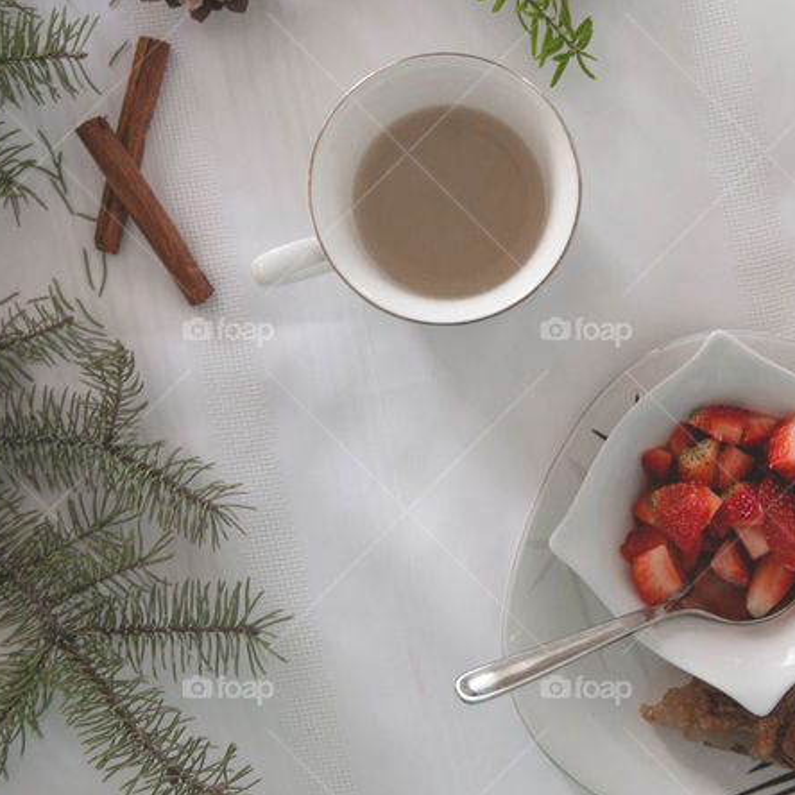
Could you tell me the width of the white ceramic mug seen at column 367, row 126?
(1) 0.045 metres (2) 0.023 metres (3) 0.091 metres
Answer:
3
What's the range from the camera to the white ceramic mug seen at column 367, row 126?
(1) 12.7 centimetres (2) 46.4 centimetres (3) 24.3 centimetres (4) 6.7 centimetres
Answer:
2
